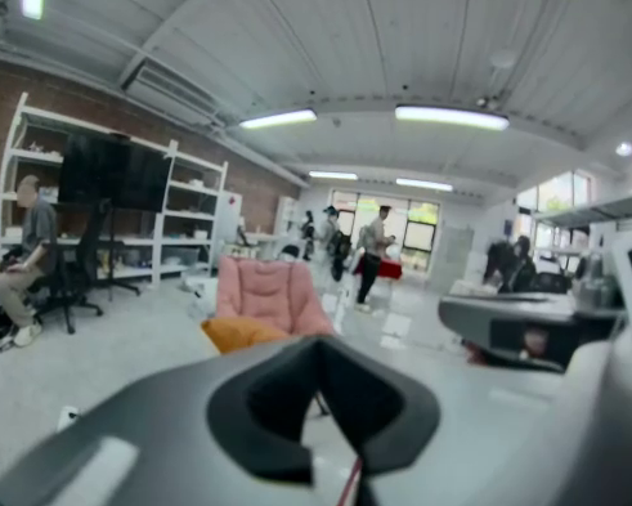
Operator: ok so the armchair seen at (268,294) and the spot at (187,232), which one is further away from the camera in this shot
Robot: spot at (187,232)
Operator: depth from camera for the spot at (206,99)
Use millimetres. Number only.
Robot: 1989
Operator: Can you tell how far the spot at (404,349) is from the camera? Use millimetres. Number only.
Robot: 1927
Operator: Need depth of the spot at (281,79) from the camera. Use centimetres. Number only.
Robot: 176.7
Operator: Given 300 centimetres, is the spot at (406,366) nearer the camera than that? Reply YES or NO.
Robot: YES.
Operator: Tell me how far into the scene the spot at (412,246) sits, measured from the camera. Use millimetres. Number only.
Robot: 5206
